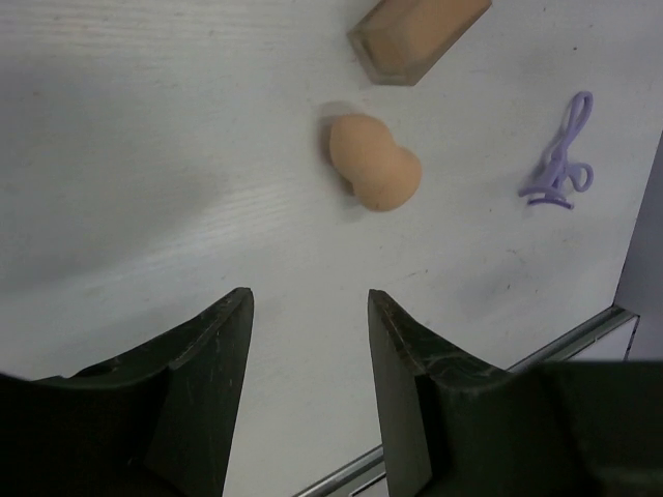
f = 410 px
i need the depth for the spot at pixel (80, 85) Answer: Measured from the camera, the spot at pixel (80, 85) is 154 millimeters away.
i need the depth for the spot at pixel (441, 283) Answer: Measured from the camera, the spot at pixel (441, 283) is 314 millimeters away.
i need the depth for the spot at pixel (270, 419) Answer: Measured from the camera, the spot at pixel (270, 419) is 268 millimeters away.
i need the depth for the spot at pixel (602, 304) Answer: Measured from the camera, the spot at pixel (602, 304) is 503 millimeters away.
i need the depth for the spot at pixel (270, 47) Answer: Measured from the camera, the spot at pixel (270, 47) is 187 millimeters away.
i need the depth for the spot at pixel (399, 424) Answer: Measured from the camera, the spot at pixel (399, 424) is 87 millimeters away.
